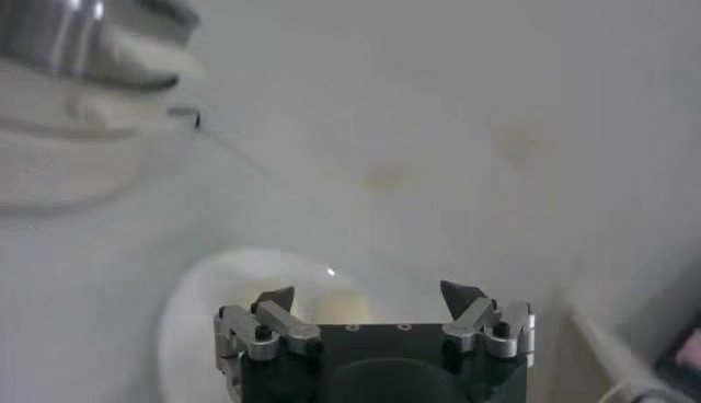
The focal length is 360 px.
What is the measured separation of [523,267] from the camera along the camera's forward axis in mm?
679

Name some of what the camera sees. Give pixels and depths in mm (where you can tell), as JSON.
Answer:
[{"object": "pale bun", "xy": [340, 304], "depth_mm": 486}, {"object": "plate", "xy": [208, 317]}]

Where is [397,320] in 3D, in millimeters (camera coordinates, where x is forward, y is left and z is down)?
(538, -65, 167)

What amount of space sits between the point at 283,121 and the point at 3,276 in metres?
0.464

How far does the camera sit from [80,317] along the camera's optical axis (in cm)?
31.6

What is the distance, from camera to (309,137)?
0.681 meters

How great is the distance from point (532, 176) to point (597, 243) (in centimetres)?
17.3

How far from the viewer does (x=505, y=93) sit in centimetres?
60.8

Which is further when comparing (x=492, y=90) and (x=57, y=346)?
(x=492, y=90)

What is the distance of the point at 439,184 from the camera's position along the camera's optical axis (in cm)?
66.4

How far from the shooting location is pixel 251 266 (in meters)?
0.471

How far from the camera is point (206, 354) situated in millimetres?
332

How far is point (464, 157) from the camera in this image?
645 millimetres

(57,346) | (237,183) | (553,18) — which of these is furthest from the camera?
(237,183)

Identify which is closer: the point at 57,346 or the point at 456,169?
the point at 57,346

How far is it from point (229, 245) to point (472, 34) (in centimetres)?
51.2

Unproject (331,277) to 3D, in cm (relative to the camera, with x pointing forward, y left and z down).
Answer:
(53.9, 3.3, 10.3)

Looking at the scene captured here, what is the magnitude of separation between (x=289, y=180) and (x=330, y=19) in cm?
29.8
